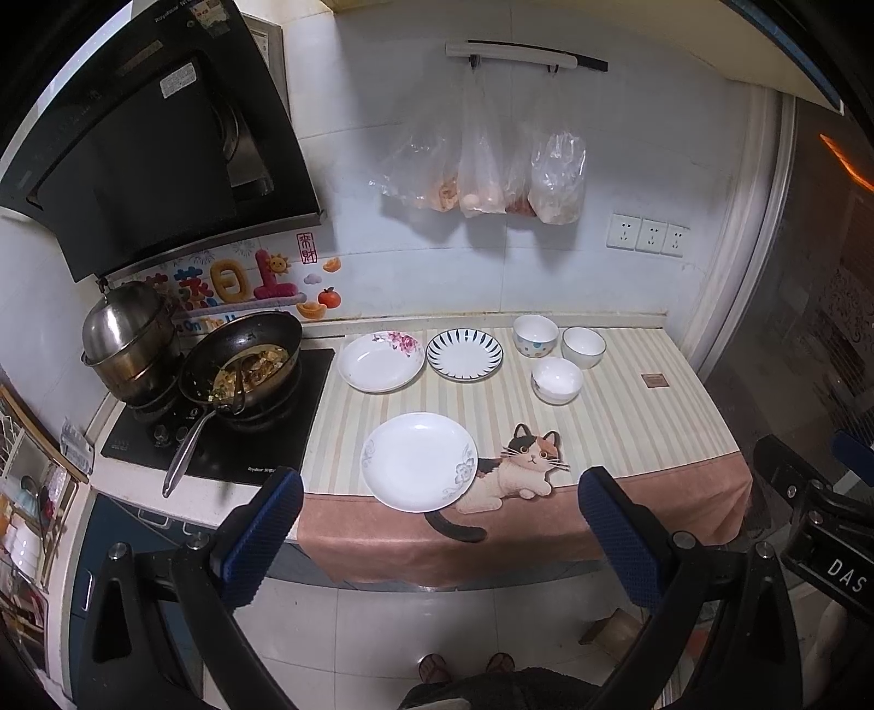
Prompt: how far is the plain white bowl at 556,380 from the bench at 629,421 in real life
Use metres.
Response: A straight line from the bench at 629,421 to the plain white bowl at 556,380 would be 0.189m long.

Prompt: distance camera the plain white bowl at 556,380
Use metres.
Response: In camera coordinates, the plain white bowl at 556,380 has a depth of 0.697m.

Prompt: Give your best guess for how wide the plain white bowl at 556,380 is. Use metres.
Response: From the image, the width of the plain white bowl at 556,380 is estimated at 0.115m.

Prompt: Range to the blue-striped plate at 465,354? Use metres.
Response: The blue-striped plate at 465,354 sits 0.808m from the camera.

